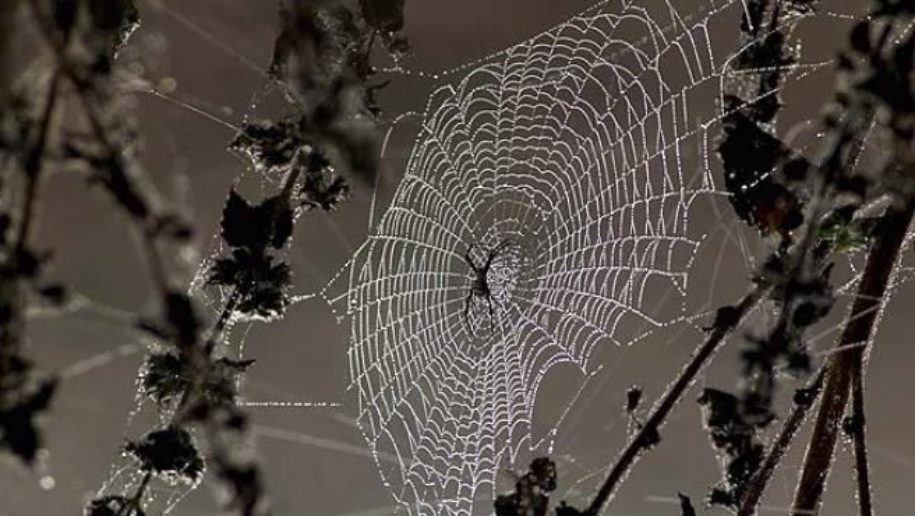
Along whichever side is longest, how long is the spider? Use mm. Just the number.
Answer:
42
